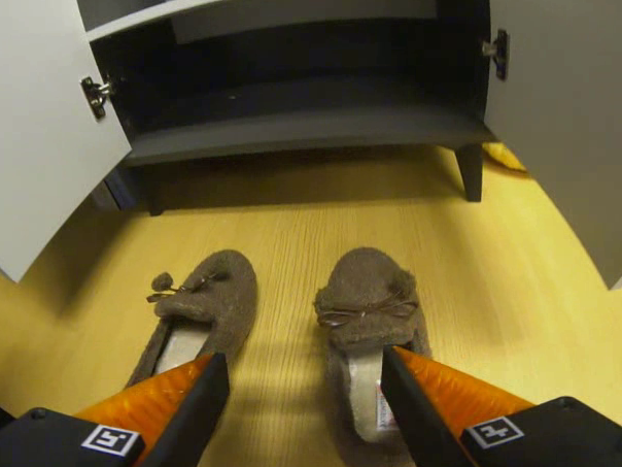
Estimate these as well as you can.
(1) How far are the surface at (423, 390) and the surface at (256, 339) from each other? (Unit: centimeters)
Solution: Close to 22.5 centimeters.
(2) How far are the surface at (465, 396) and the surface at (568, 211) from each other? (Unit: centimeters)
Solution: Close to 19.3 centimeters.
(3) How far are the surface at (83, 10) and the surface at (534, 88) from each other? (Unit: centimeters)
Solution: Close to 51.0 centimeters.
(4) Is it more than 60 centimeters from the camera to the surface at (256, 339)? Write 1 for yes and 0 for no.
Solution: 0
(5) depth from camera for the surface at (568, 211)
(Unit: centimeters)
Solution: Estimated at 19.7 centimeters.
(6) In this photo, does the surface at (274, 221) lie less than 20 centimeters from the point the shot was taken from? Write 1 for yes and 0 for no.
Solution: 0
